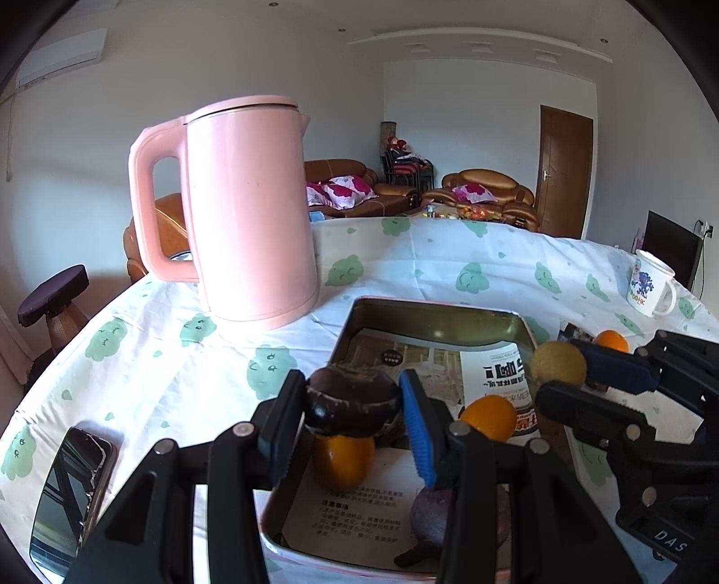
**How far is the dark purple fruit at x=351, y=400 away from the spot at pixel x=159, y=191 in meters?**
2.419 meters

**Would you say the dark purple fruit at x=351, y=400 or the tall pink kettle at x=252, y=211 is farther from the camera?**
The tall pink kettle

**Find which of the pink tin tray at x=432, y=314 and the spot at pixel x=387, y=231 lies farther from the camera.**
The spot at pixel x=387, y=231

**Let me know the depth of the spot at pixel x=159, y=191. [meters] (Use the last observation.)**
1.675 meters

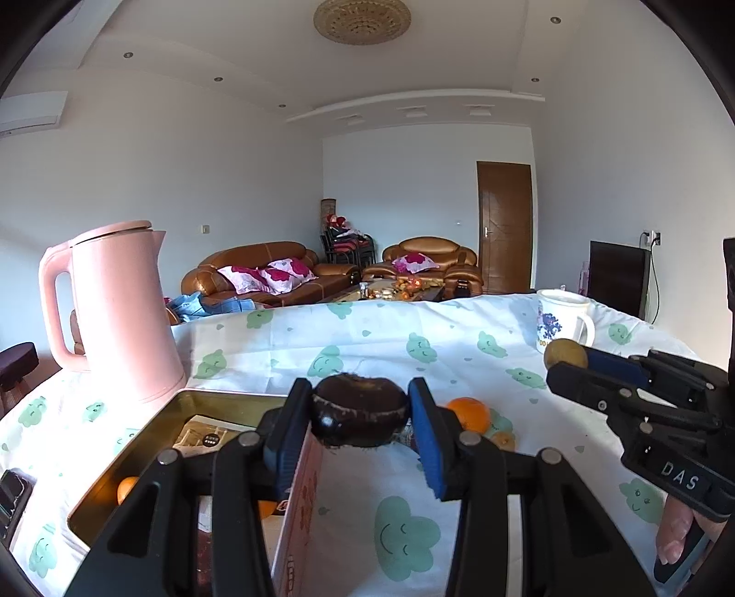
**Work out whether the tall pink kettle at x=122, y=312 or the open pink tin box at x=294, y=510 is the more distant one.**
The tall pink kettle

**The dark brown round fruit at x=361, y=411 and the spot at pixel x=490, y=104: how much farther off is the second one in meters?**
2.631 meters

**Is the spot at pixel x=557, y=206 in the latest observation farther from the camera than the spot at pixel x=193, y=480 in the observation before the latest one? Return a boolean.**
True

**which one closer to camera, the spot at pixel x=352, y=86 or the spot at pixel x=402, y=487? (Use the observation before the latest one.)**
The spot at pixel x=402, y=487

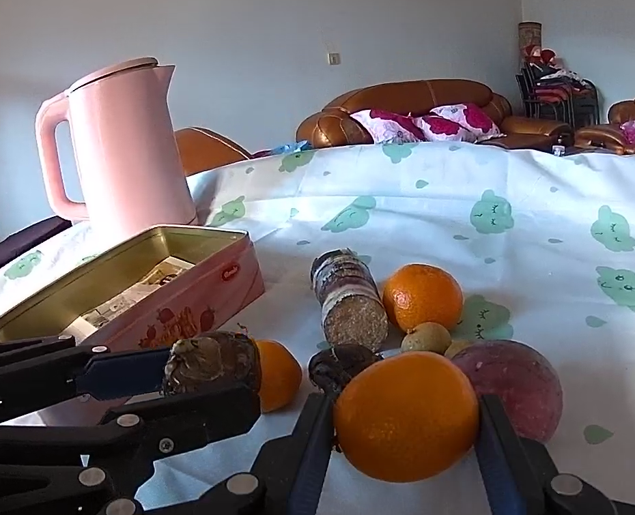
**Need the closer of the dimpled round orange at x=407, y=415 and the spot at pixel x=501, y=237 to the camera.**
The dimpled round orange at x=407, y=415

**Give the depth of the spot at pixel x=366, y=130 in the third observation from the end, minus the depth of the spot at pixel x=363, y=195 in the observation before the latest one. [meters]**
-0.750 meters

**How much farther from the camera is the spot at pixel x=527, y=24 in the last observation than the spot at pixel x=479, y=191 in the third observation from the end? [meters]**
0.712 meters

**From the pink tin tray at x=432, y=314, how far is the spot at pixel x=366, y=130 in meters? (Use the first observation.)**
4.324 meters

